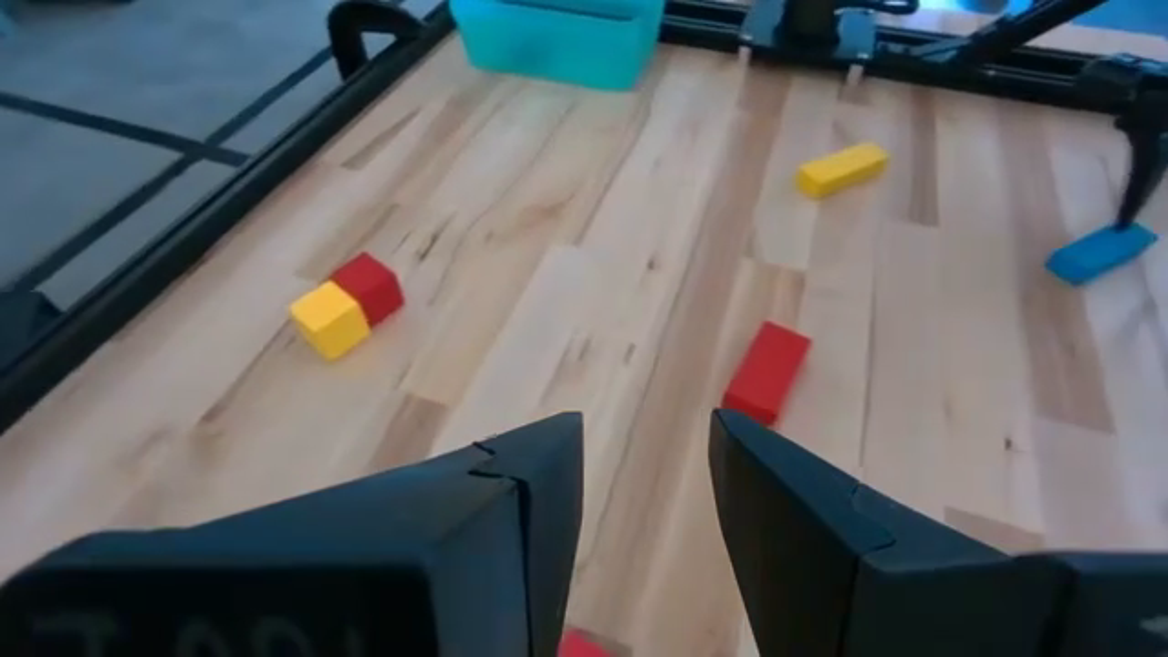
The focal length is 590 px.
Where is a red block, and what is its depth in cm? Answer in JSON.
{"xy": [763, 376], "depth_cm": 33.4}
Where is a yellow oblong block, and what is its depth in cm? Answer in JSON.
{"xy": [842, 170], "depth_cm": 45.6}
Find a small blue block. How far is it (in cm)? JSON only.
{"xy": [1108, 247], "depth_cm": 40.2}
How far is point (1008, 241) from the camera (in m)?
0.427
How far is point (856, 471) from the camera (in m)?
0.313
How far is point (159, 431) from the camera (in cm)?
32.6
